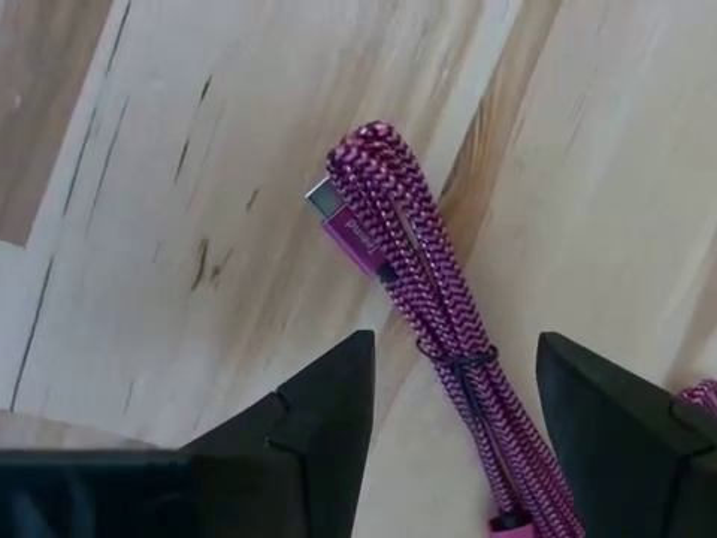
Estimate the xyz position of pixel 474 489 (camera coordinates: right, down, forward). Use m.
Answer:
(0.040, 0.075, 0.161)

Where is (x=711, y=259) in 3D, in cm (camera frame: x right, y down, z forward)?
(13.4, -0.4, 16.9)

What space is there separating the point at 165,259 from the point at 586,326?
0.134m

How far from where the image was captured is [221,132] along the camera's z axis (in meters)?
0.128

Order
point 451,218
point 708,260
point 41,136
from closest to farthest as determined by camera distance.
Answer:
1. point 41,136
2. point 451,218
3. point 708,260

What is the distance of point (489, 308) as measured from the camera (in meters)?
0.151

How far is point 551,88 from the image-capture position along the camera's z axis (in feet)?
0.474

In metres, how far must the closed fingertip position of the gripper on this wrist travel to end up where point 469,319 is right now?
0.021

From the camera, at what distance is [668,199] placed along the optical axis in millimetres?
161

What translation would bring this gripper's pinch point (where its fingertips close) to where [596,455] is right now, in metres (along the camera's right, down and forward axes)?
(0.015, 0.009, -0.037)

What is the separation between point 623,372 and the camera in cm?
7.8

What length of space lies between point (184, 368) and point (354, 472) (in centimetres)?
6.7

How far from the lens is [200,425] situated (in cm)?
13.8

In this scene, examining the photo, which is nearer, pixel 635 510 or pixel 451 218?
pixel 635 510

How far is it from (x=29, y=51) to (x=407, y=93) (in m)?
0.090

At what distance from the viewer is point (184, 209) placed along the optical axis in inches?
5.06

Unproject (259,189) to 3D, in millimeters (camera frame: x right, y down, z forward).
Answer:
(-26, -21, 132)

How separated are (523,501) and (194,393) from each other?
4.16 inches

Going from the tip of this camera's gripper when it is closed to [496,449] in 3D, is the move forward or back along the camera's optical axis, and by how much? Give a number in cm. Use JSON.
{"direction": "forward", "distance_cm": 3.5}

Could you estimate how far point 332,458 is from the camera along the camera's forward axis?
7.0cm

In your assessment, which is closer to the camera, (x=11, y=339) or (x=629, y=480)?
(x=629, y=480)

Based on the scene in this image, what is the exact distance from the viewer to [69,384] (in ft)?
0.425

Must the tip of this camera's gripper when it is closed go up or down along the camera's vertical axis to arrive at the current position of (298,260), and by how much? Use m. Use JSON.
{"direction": "up", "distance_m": 0.022}

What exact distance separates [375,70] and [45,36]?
0.077m

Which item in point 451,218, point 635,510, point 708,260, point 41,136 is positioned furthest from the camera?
point 708,260

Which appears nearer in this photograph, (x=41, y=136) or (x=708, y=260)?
(x=41, y=136)

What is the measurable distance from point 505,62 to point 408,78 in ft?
0.102
